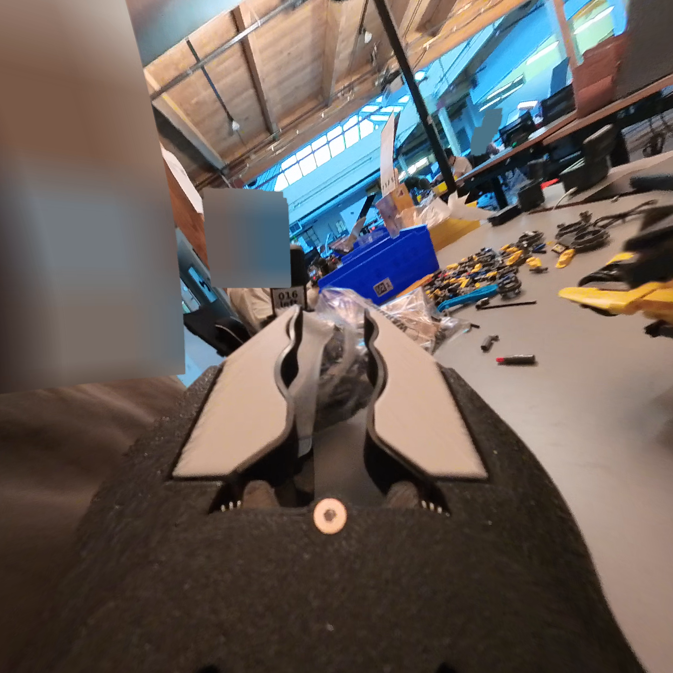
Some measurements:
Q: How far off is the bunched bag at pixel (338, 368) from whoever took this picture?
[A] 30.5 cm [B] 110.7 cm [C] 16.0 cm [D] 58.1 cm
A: C
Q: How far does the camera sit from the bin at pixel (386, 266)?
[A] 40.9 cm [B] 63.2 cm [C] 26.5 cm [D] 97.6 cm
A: B
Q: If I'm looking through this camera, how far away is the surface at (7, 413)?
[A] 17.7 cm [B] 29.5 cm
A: A
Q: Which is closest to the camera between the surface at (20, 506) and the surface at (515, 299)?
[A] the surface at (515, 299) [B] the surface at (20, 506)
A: B
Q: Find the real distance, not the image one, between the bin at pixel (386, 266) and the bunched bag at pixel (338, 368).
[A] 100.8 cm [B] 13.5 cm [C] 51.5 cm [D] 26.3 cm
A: C
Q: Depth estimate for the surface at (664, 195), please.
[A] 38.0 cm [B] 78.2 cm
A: A
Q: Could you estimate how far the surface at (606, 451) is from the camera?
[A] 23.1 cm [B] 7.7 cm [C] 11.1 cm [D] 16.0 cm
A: D
